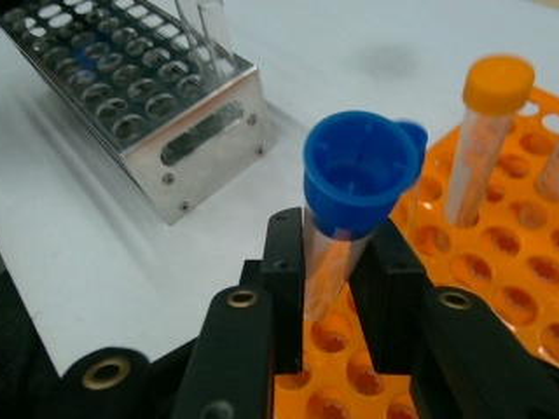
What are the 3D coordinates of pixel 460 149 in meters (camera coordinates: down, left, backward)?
(-0.025, -0.074, -0.153)

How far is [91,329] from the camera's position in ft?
0.775

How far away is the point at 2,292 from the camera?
387 mm

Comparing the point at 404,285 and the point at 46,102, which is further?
the point at 46,102

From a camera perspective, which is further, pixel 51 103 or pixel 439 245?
pixel 51 103

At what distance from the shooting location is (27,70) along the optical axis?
1.366 feet

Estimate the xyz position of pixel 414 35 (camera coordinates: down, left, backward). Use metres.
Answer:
(-0.166, -0.129, -0.357)

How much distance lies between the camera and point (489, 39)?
0.339 metres

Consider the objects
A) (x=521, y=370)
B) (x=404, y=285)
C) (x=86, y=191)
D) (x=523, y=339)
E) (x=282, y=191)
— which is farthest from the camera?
(x=86, y=191)

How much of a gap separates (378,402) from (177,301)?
0.452ft

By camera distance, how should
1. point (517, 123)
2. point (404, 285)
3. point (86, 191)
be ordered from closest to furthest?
point (404, 285)
point (517, 123)
point (86, 191)

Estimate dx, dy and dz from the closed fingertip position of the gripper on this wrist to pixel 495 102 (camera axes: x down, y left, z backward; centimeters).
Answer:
(-4.2, -6.0, -1.1)

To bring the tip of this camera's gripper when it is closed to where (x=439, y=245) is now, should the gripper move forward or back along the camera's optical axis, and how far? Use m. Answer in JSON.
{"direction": "forward", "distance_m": 0.073}

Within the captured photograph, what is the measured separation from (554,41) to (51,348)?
1.491 ft

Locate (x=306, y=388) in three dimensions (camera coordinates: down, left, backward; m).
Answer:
(0.073, -0.011, -0.154)

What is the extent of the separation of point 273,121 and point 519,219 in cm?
19.8

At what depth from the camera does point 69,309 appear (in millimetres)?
246

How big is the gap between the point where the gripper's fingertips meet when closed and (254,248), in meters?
0.144

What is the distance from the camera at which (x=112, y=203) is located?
292mm

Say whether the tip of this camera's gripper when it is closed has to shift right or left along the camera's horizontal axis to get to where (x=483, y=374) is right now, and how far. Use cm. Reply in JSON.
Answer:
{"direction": "right", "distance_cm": 1.6}

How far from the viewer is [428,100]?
306 mm

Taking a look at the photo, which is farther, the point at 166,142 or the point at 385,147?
the point at 166,142

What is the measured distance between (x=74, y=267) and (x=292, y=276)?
24.1 cm

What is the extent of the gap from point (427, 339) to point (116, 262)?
238 mm

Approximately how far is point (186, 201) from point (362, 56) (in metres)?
0.214

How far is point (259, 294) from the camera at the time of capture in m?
0.071

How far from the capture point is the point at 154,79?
9.73 inches
